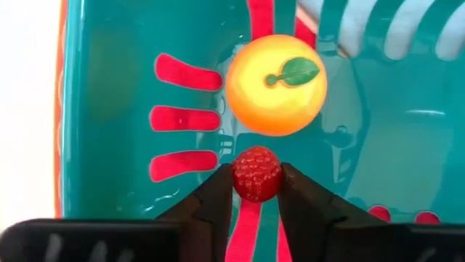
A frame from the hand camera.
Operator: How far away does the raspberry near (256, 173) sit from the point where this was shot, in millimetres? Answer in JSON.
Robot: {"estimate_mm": 94}
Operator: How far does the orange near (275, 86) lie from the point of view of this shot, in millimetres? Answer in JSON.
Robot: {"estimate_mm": 106}
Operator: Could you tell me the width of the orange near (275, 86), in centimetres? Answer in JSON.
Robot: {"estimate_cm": 4.8}
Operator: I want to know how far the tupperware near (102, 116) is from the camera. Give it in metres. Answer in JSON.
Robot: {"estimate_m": 0.091}
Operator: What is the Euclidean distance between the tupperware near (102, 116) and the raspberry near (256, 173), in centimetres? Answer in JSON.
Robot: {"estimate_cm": 6.4}
